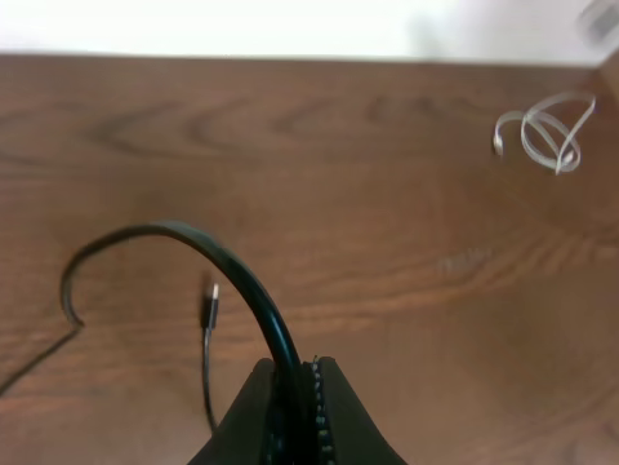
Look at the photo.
- How much farther into the scene does the surface at [219, 137] lie than the surface at [323, 401]?
(A) 0.392 meters
(B) 0.762 meters
- (A)
- Relative to the camera, is the surface at [529, 340] farther off than the surface at [365, 337]?
(A) Yes
(B) No
- (A)
- I'd like the distance from the camera to the surface at [35, 48].
(A) 0.059 meters
(B) 0.422 meters
(C) 0.114 meters
(D) 0.220 meters
- (B)
- For this image, determine the depth of the surface at [245, 185].
(A) 0.963 meters
(B) 2.049 meters
(C) 0.213 meters
(D) 0.453 meters
- (D)
- Less than 0.3 meters from the camera: is that where the surface at [506, 260] is?
(A) Yes
(B) No
- (B)
- Judging from the image, how far is the surface at [506, 260] from the surface at [245, 185]?
(A) 0.574 meters
(B) 0.207 meters
(C) 0.344 meters
- (C)
